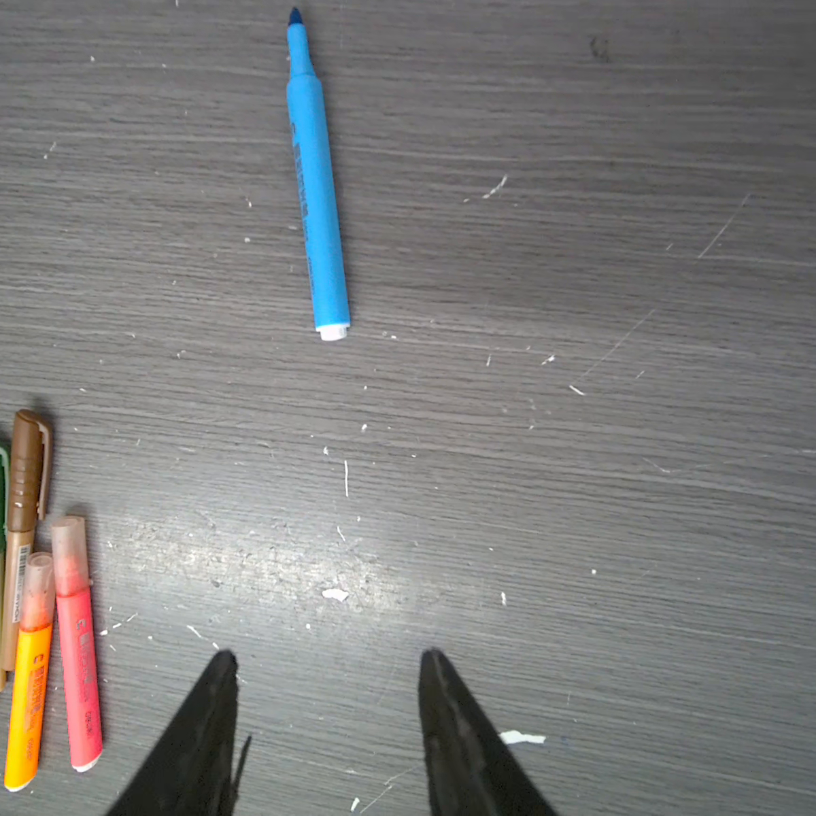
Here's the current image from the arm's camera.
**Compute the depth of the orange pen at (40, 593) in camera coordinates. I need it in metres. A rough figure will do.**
0.24 meters

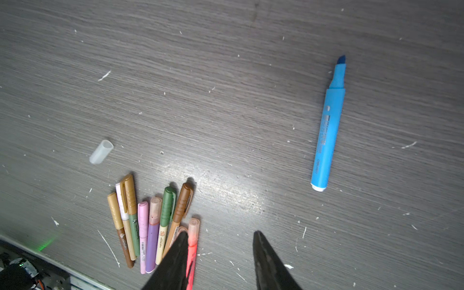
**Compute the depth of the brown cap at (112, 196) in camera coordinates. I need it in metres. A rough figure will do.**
0.25 meters

